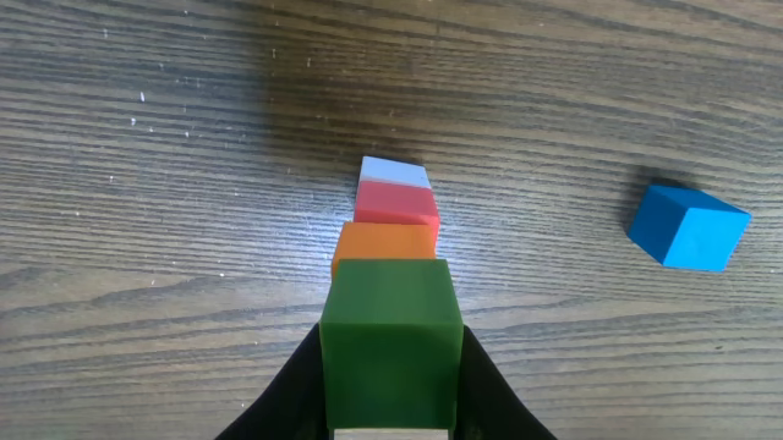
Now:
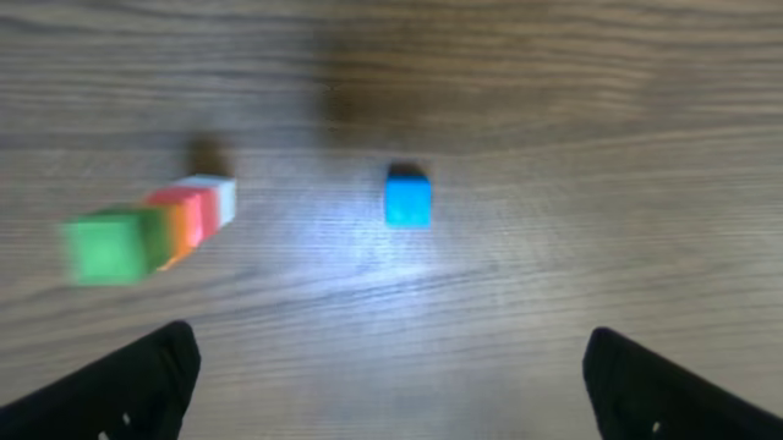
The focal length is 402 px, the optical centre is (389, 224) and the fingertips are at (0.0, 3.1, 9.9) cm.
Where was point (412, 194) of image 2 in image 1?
[721, 223]
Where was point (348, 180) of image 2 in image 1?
[578, 184]
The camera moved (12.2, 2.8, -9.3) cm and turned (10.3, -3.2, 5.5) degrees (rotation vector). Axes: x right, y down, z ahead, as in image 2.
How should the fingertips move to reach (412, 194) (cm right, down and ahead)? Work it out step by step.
Match in image 1: (721, 223)
Lens distortion: small
With the camera's turn undone = (721, 223) rotated by (-10.3, 3.2, -5.5) degrees = (766, 263)
Shift in x = 766 - 412 = 354 px
Pixels from centre = 766 - 389 = 377 px
Depth = (focal length * move right - pixels from centre * move ahead) / shift = (402 * 12.2 - 377 * (-9.3)) / 354 = (4904.4 - (-3506.1)) / 354 = 8410.5 / 354 = 23.8 cm
Right of the camera = (x - centre x) * depth / focal length = (412 - 389) * 23.8 / 402 = 1.4 cm
Down from the camera = (y - centre y) * depth / focal length = (194 - 224) * 23.8 / 402 = -1.8 cm
From the fingertips = (right, down, depth) - fingertips = (1.4, -1.8, 23.8) - (0.0, 3.1, 9.9) = (1.4, -4.9, 13.9) cm
Between the fingers? no
